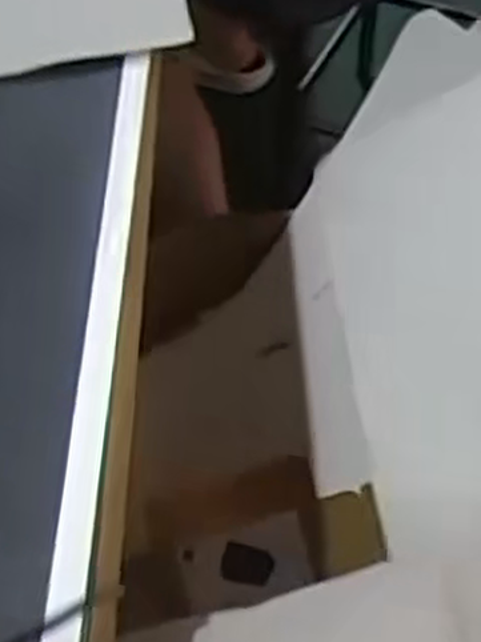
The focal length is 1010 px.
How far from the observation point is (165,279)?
1007 mm

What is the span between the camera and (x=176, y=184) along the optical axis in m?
0.994

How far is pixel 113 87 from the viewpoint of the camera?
0.445 m

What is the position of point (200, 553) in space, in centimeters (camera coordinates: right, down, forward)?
(-3.9, 22.9, 99.4)

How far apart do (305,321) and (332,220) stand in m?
0.104

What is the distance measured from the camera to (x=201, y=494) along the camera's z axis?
0.944m

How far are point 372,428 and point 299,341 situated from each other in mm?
206

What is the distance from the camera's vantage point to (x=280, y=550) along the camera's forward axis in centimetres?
95.7

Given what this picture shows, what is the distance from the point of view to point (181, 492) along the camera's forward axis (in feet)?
3.097

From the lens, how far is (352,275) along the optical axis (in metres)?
0.927

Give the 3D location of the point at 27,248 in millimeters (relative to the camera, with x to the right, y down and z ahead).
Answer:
(-82, -28, 395)

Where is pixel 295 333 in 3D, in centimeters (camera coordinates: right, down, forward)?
(5.4, 1.3, 99.0)

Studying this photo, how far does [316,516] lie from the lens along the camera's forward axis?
0.945 m

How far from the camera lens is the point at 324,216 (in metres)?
0.952
